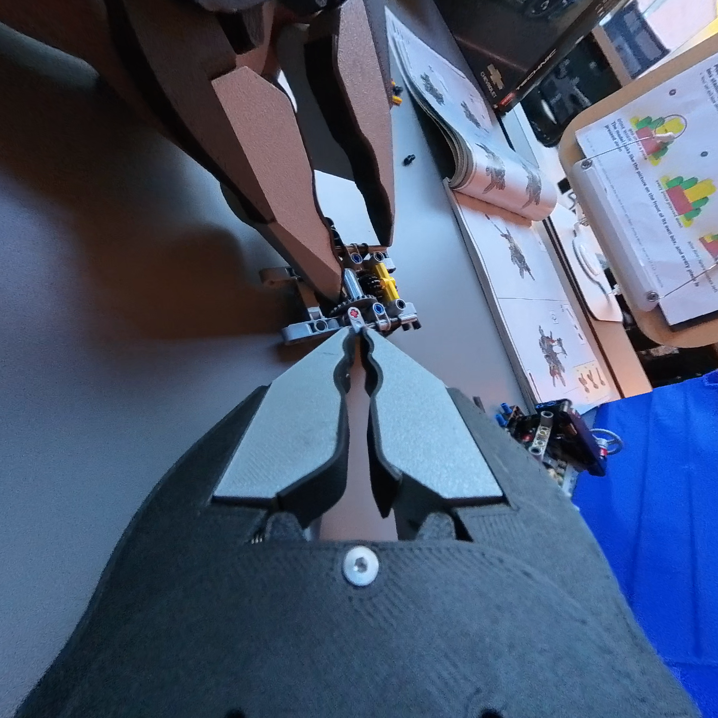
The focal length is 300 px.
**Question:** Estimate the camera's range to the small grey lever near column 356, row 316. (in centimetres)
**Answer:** 15.5cm

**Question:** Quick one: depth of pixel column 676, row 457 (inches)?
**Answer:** 9.1in

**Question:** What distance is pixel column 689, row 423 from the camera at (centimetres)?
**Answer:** 25.4cm

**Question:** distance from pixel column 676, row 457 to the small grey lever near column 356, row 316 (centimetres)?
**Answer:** 27.5cm

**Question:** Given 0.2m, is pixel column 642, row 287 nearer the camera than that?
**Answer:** no

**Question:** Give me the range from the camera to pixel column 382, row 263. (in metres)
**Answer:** 0.177m

